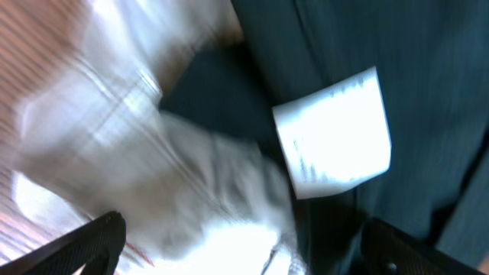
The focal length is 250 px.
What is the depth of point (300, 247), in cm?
16.7
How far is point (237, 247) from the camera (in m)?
0.145
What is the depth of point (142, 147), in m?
0.100
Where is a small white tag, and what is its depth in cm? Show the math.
Position in the image: (331, 123)
Opposite edges: (283, 151), (385, 121)
Apparent size = √((385 − 283)² + (151 − 121)²) = 106 px
True size ≈ 3.5 cm
Depth = focal length × true size ÷ apparent size = 250 × 3.5 ÷ 106 = 8.3 cm
